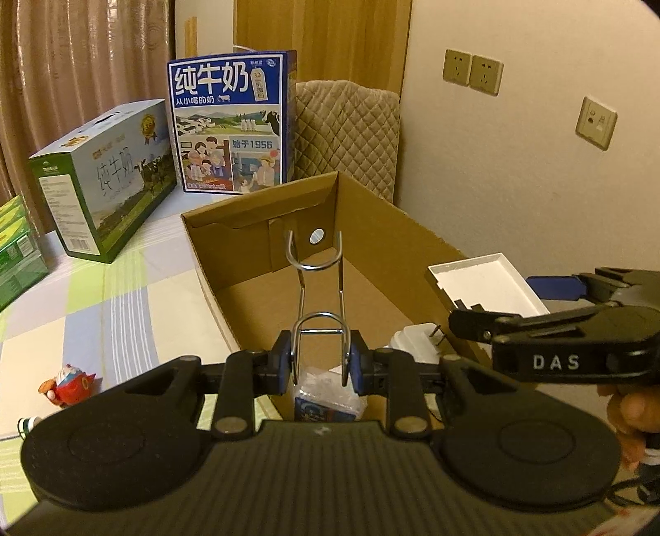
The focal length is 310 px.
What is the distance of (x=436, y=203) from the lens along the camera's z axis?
86.6cm

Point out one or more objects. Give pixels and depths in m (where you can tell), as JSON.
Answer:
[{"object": "toy", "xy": [68, 386]}, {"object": "plug", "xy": [415, 342], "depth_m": 0.299}, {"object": "open box", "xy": [264, 215], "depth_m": 0.362}, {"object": "bed", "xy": [136, 289], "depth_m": 0.388}, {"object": "packet", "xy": [326, 398], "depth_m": 0.207}, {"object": "wire rack", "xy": [320, 297]}]

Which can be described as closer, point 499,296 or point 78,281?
point 499,296

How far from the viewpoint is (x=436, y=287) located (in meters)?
0.205

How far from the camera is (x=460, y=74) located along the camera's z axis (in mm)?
618

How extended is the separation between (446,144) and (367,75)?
0.283 meters

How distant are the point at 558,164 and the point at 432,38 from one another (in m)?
0.463

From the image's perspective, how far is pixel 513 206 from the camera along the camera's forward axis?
2.131 ft

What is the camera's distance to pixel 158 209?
54.5 cm

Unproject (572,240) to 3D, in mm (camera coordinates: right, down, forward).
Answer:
(572, -52, 533)

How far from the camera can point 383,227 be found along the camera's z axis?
362 millimetres

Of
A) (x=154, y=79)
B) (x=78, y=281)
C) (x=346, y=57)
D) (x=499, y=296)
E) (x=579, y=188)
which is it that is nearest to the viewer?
(x=499, y=296)

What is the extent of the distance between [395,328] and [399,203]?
27.84 inches

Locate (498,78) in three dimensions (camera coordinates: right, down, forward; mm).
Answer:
(413, -436, 543)

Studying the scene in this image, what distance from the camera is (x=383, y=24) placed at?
61.9cm

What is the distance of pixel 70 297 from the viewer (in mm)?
358

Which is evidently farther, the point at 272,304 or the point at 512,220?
the point at 512,220

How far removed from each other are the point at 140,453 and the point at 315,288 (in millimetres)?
369
